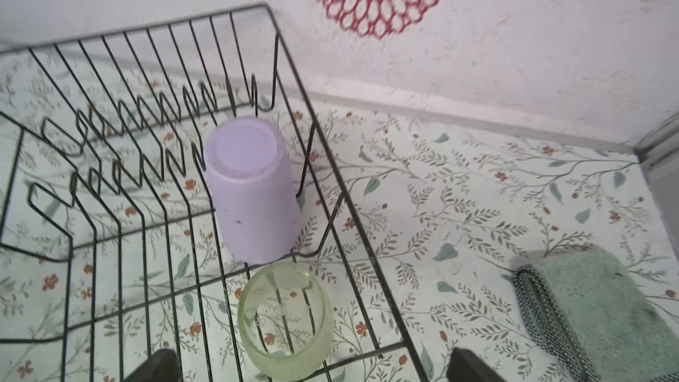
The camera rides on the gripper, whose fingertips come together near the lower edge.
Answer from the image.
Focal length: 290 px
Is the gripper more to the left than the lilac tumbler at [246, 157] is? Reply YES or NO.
NO
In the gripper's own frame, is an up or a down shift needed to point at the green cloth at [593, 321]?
Down.
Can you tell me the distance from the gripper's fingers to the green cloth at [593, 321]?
Roughly 14.2 inches.
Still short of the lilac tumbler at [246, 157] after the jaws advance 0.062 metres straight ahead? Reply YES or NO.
YES
